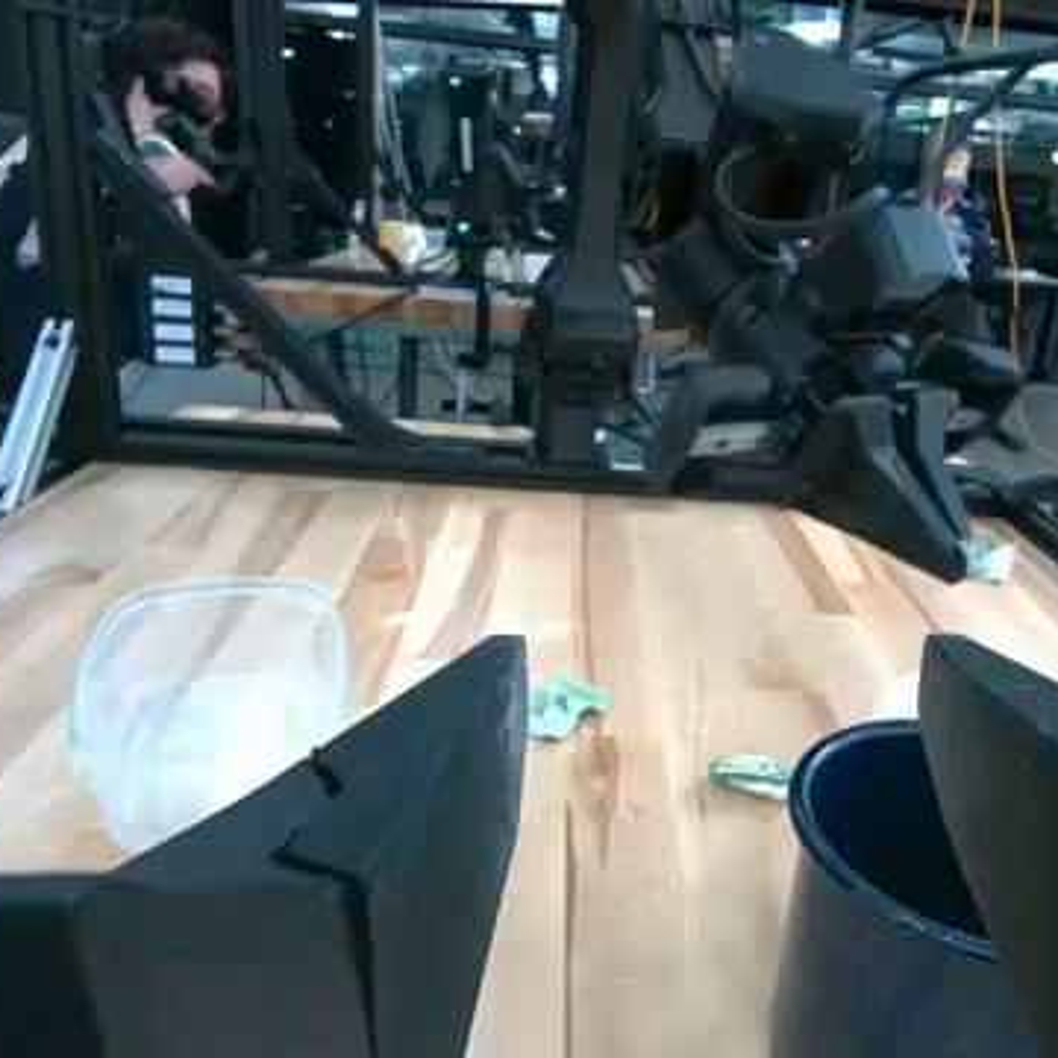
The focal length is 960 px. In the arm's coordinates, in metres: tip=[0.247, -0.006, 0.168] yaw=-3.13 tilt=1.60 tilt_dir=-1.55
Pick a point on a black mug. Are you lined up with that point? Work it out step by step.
Black mug: at (891, 985)
Where the gripper would land if it went straight down: below the picture
Error right in the picture ~ 0.039 m
Error up in the picture ~ 0.046 m
Picture right, in the arm's axes = (cos(yaw), sin(yaw)) = (cos(-3.13), sin(-3.13)) = (-1.000, -0.012)
Picture up, in the arm's axes = (-sin(yaw), cos(yaw)) = (0.012, -1.000)
Move = error right * picture right + error up * picture up = 0.039 * (-1.000, -0.012) + 0.046 * (0.012, -1.000) = (-0.038, -0.046) m
Target = tip + move = (0.247, -0.006) + (-0.038, -0.046) = (0.209, -0.052) m
Distance to move = sqrt((-0.038)**2 + (-0.046)**2) = 0.060 m
Lined up (within 0.02 m)? 0.060 >= 0.02, so no
